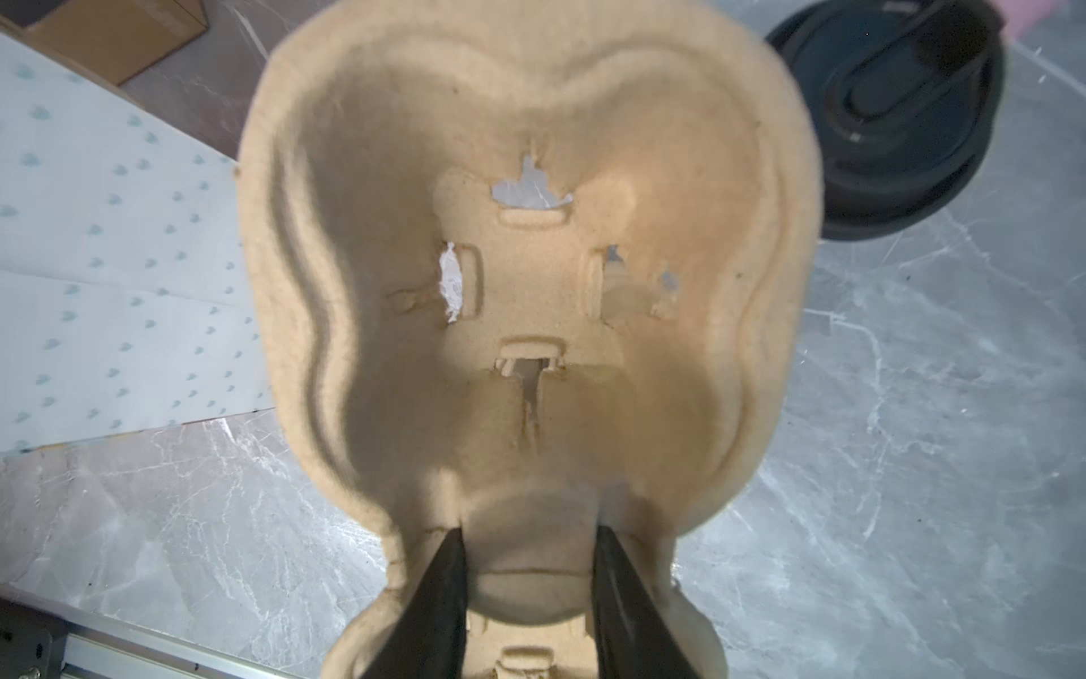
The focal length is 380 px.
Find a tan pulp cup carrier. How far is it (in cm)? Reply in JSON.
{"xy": [692, 182], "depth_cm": 8.1}
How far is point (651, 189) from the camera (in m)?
0.091
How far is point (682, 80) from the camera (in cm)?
6.7
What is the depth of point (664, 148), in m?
0.080
